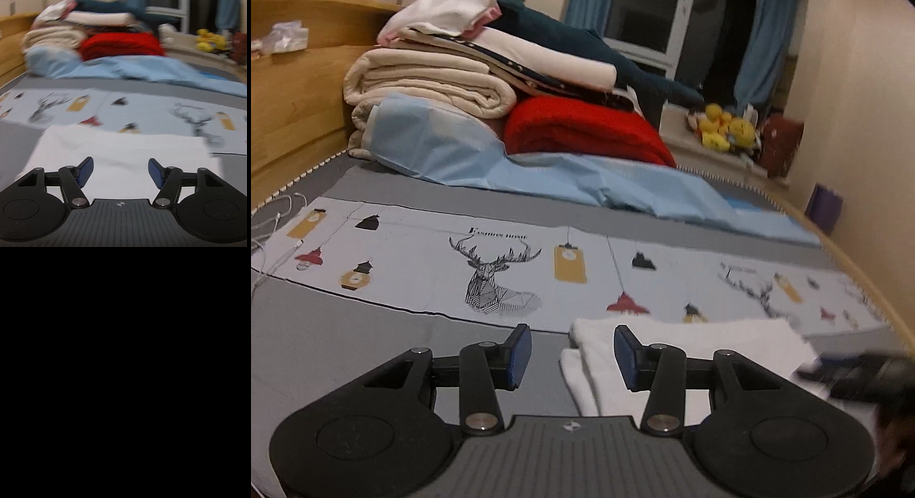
The point at [35, 45] sits 865 mm from the camera.
The point at [36, 77] sits 917 mm from the camera.
The point at [27, 57] sits 798 mm from the camera.
The point at [38, 147] sits 372 mm from the camera.
The point at [71, 48] sits 860 mm from the camera.
The point at [211, 166] sits 313 mm from the camera.
Along the camera's viewing axis, the point at [121, 77] is 783 mm out.
